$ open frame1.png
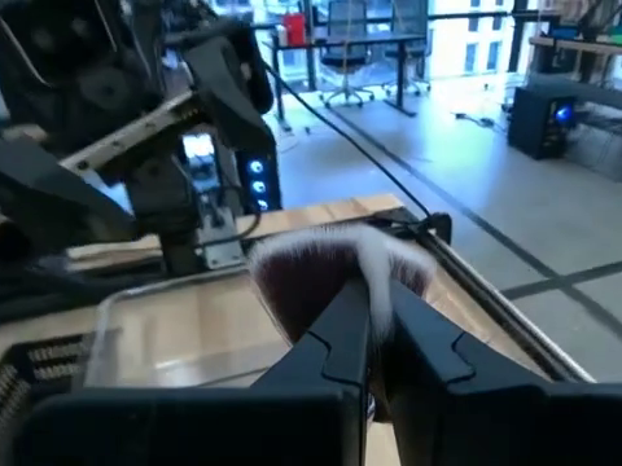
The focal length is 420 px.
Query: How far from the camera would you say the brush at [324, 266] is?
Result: Approx. 0.11 metres
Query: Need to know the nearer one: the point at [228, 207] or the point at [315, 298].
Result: The point at [315, 298]
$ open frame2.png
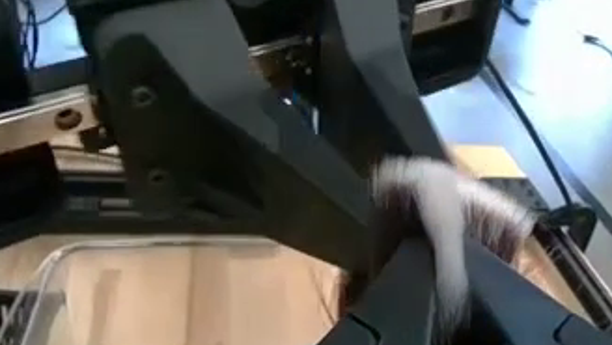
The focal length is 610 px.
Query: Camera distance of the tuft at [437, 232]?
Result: Approx. 0.10 metres
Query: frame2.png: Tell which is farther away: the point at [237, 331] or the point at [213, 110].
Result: The point at [237, 331]
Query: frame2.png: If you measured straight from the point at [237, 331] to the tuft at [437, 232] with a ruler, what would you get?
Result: Approx. 0.41 metres
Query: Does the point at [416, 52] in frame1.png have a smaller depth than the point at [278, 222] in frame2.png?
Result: No
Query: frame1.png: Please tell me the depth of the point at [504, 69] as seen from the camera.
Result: Approx. 4.81 metres
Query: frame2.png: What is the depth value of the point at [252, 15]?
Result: Approx. 0.17 metres
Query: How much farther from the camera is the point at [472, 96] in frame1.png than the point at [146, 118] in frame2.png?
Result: 4.68 metres
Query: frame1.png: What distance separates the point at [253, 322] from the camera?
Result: Approx. 0.55 metres
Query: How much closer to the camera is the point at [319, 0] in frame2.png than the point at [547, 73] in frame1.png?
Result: 3.26 metres
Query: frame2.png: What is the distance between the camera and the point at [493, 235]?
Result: Approx. 0.10 metres
